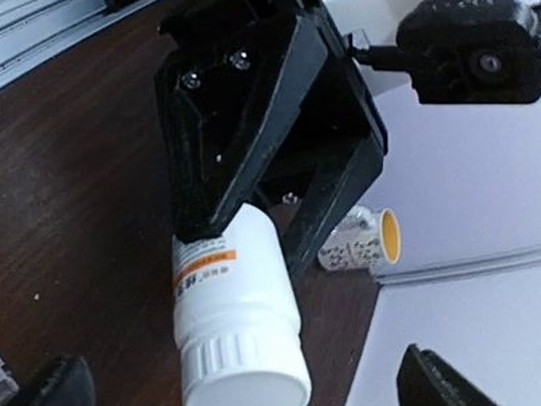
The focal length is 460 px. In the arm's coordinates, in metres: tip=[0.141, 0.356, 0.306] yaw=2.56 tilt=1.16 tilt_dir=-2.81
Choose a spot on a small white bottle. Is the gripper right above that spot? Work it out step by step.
Small white bottle: at (246, 377)
Where the gripper would land: (246, 382)
Offset right in the picture ~ -0.004 m
Offset up in the picture ~ 0.002 m
Picture right, in the arm's axes = (cos(yaw), sin(yaw)) = (cos(2.56), sin(2.56)) = (-0.836, 0.549)
Picture up, in the arm's axes = (-sin(yaw), cos(yaw)) = (-0.549, -0.836)
Move = offset right * picture right + offset up * picture up = -0.004 * (-0.836, 0.549) + 0.002 * (-0.549, -0.836) = (0.002, -0.004) m
Target = tip + move = (0.141, 0.356) + (0.002, -0.004) = (0.143, 0.352) m
Length of the move = sqrt(0.002**2 + (-0.004)**2) = 0.004 m
Lined up (within 0.02 m)? 0.004 < 0.02, so yes
